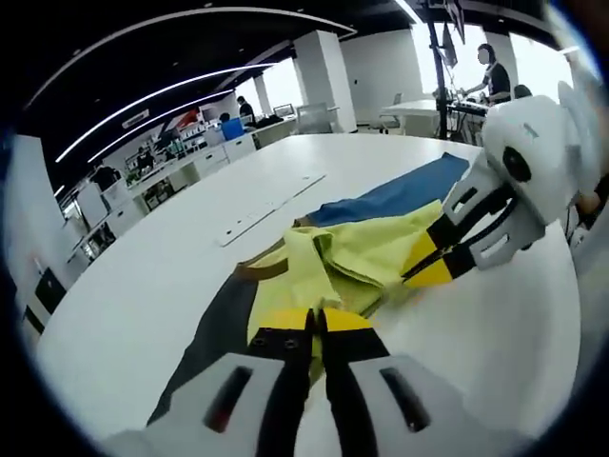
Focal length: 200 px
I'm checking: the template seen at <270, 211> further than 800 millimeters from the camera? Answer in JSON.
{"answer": false}
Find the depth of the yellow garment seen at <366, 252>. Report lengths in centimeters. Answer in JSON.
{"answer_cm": 22.4}
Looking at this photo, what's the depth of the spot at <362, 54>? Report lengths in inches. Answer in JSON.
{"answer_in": 137.0}
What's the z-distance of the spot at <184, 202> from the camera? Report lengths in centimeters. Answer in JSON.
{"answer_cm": 59.5}
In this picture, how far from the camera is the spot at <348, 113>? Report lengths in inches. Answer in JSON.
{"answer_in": 157.0}
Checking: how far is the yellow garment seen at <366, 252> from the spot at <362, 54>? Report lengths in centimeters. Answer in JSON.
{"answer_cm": 538.6}
